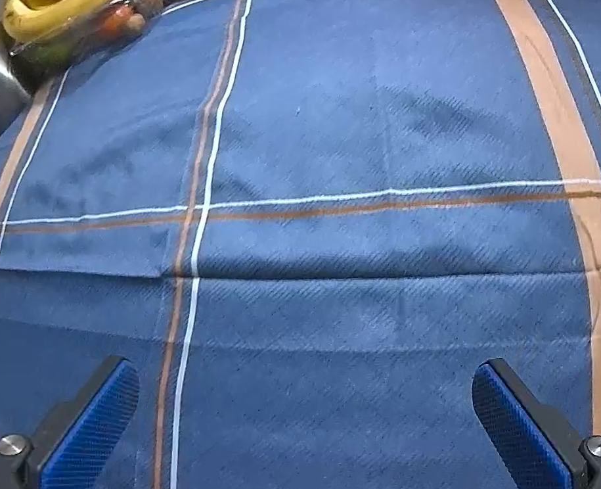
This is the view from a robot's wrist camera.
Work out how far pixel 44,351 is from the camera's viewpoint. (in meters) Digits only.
0.213
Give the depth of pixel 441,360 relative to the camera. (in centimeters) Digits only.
15.9
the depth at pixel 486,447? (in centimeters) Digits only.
13.9
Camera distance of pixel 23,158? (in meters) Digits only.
0.304
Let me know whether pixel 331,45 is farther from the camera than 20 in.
No.
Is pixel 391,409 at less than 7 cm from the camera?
No.
